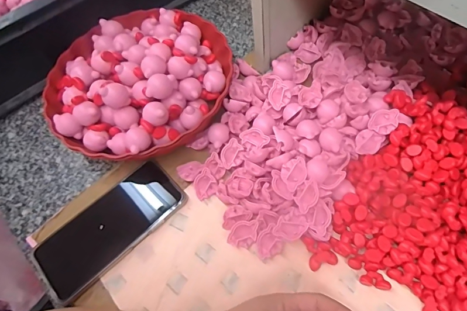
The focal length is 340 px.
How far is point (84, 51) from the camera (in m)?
0.410
